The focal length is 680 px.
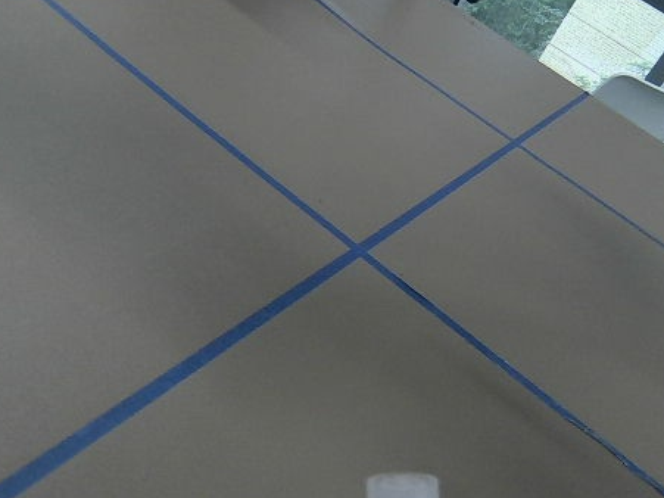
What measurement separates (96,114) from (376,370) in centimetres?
29.7

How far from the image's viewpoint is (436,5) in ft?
3.930

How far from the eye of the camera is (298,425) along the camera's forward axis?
39.6 cm

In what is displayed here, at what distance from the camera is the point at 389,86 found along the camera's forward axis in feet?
2.736

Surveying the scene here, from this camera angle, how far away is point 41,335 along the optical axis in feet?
1.223

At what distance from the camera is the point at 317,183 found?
0.602 meters

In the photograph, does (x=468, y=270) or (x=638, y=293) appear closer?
(x=468, y=270)

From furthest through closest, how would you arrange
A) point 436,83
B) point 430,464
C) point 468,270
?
point 436,83 > point 468,270 > point 430,464

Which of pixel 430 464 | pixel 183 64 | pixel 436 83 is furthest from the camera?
pixel 436 83

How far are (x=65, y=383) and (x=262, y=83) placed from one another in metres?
0.424

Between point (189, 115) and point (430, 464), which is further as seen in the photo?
point (189, 115)

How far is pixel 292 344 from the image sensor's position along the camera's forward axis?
0.442 meters

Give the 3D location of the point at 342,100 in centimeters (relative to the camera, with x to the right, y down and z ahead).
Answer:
(1.1, -16.3, 75.0)

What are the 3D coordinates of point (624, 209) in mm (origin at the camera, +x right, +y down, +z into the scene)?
(372, -50, 855)

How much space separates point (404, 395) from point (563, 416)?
13.8 cm

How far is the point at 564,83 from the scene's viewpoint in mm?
1167

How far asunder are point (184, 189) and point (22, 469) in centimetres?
25.1

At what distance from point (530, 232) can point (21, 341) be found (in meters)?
0.505

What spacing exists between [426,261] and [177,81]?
0.921ft

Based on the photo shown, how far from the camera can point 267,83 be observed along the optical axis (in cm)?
70.6

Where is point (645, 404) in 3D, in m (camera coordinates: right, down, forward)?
(0.259, 0.128, 0.556)

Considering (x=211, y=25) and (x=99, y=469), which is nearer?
(x=99, y=469)

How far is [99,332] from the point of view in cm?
38.9
